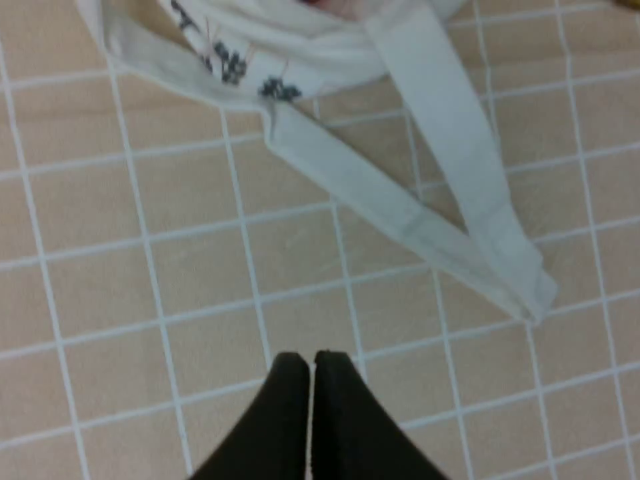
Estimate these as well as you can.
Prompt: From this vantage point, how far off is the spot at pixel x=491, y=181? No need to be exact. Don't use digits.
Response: twenty-seven centimetres

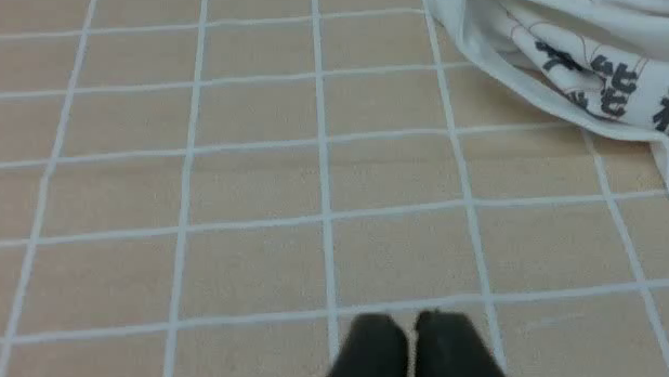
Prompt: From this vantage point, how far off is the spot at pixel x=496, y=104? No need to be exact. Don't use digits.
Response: thirty-seven centimetres

